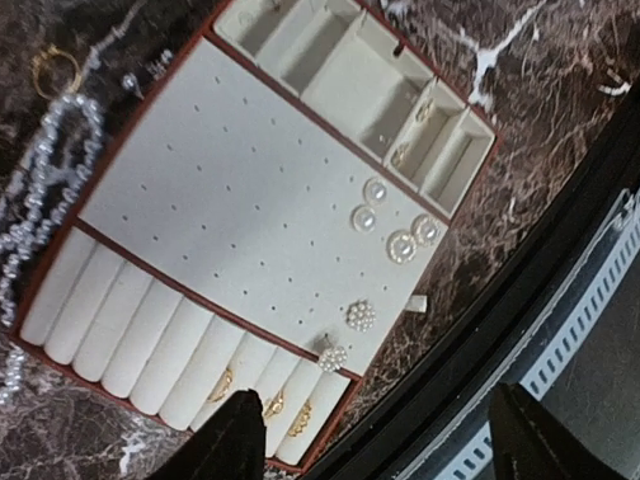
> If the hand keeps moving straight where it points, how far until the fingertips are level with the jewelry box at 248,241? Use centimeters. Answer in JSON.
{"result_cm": 8.5}
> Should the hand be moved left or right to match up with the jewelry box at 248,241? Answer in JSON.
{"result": "left"}
